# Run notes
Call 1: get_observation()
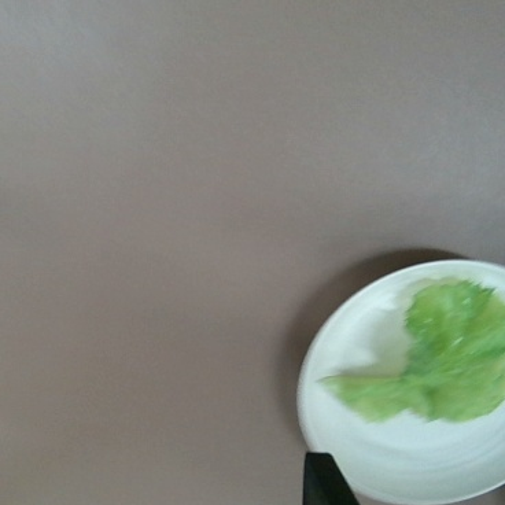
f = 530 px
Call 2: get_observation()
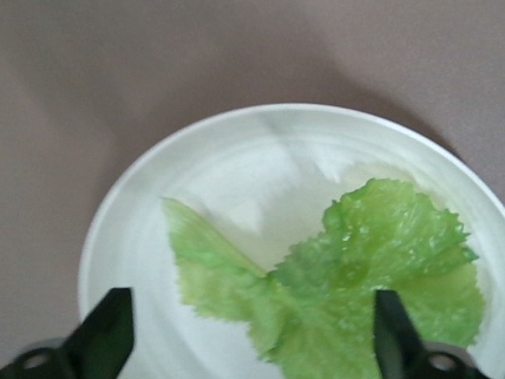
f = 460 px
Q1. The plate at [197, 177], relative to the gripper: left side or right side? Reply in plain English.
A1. My answer: left.

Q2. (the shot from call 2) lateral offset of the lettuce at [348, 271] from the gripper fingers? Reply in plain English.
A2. 1.7 inches right.

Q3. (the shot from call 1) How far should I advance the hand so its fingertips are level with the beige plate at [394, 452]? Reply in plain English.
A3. 12.0 inches in the pointing direction.

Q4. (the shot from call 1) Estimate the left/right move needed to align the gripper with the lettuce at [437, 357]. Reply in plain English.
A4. Looks like 8.8 inches right.

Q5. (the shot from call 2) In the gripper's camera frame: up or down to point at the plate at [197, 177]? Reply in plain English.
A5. Nudge it up.

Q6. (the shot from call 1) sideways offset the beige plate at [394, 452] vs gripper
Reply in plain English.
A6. About 8.0 inches right.

